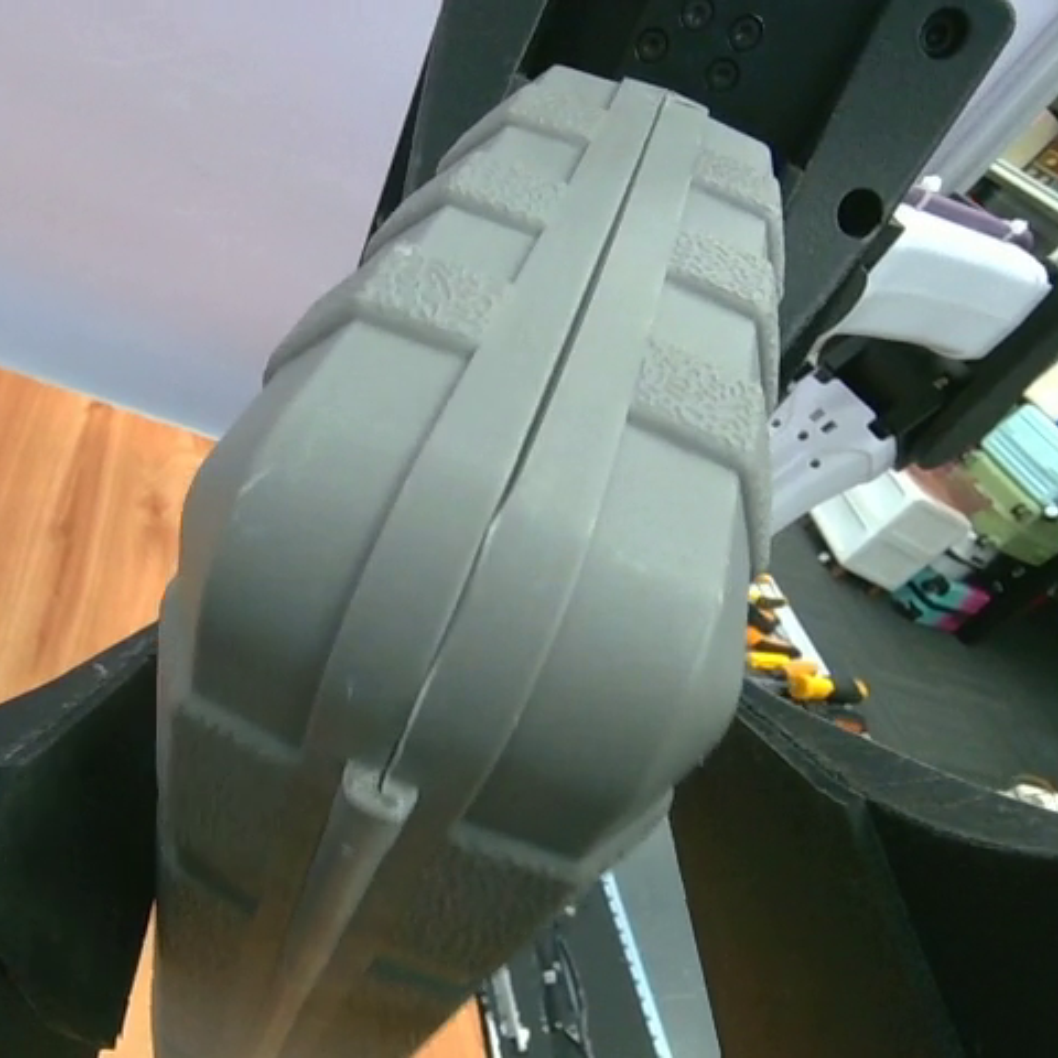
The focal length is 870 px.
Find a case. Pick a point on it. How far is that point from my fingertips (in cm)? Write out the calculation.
Where the fingertips would meet: pixel (421, 644), depth ≈ 14.9 cm
Case: pixel (479, 523), depth ≈ 5.7 cm
Ahead = object depth - fingertip depth = 5.7 - 14.9 = -9.2 cm
Right of the fingertips ≈ 0.4 cm
Down from the fingertips ≈ -1.9 cm
Total distance = √(ahead² + right² + down²) = √((-9.2)² + 0.4² + (-1.9)²) = 9.4 cm
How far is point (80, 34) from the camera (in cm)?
55.4
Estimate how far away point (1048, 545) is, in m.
3.430
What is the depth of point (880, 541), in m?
3.479
